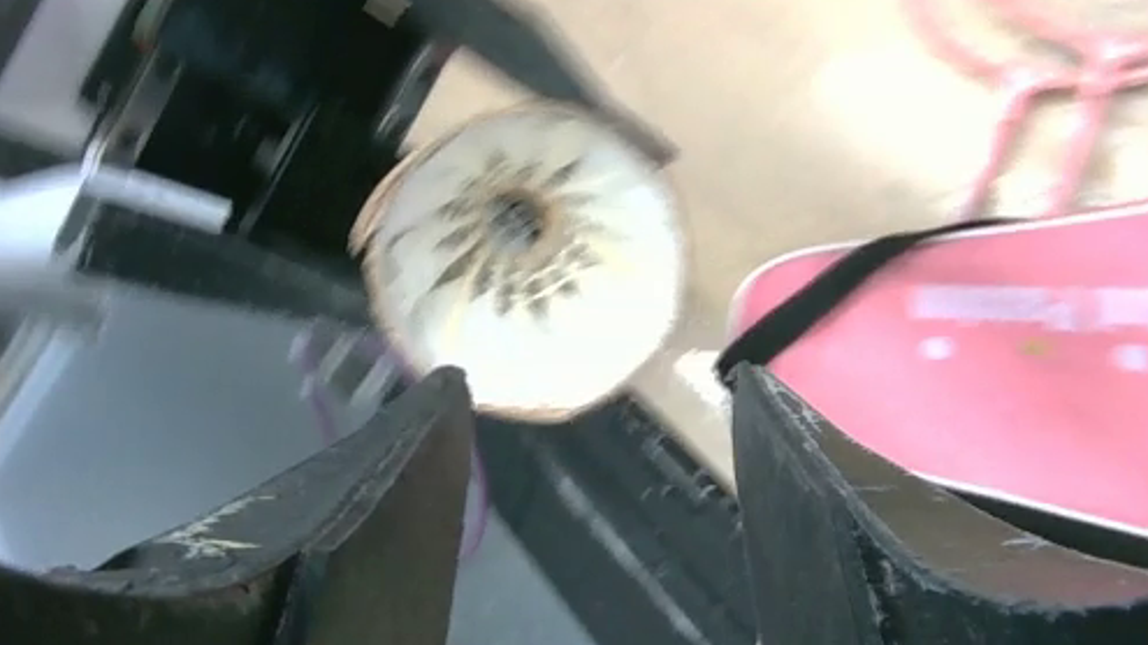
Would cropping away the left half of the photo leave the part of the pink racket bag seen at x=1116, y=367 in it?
Yes
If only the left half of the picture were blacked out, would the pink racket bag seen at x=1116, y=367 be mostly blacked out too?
No
